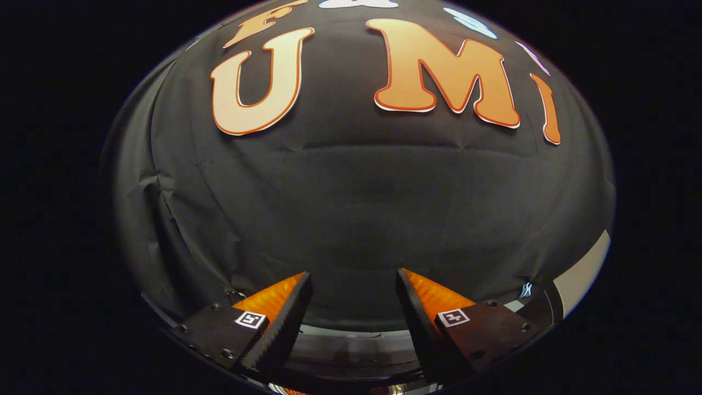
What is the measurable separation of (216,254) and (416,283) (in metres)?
0.626

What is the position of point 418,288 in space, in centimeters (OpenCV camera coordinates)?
(4.6, 7.0, 11.2)

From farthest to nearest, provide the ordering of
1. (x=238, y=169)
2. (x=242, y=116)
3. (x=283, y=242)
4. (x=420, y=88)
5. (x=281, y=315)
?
(x=283, y=242), (x=238, y=169), (x=242, y=116), (x=420, y=88), (x=281, y=315)

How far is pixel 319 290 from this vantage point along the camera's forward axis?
45.8 centimetres

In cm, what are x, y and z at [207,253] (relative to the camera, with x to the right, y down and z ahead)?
(-50.6, 19.1, 43.9)

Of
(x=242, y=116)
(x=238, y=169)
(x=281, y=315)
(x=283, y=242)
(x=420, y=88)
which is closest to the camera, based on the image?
(x=281, y=315)

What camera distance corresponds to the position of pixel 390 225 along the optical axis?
36.1cm

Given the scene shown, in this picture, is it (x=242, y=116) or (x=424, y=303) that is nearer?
(x=424, y=303)

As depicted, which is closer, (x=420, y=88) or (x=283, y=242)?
(x=420, y=88)

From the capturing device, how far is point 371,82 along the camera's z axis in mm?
254

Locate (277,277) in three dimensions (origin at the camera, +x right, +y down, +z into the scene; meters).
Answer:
(-0.233, 0.248, 0.460)

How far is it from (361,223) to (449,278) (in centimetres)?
31.6

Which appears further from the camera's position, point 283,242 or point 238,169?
point 283,242

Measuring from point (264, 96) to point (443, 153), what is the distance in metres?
0.386

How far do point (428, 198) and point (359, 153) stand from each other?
166mm

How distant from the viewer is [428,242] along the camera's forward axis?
37.0 centimetres

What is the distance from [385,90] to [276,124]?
22.1cm

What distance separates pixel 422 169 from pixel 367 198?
0.123m

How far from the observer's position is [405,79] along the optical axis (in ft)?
0.800

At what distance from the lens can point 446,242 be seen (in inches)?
14.45

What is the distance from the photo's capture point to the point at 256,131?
1.012ft

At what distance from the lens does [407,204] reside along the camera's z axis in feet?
1.122

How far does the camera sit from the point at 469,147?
286mm
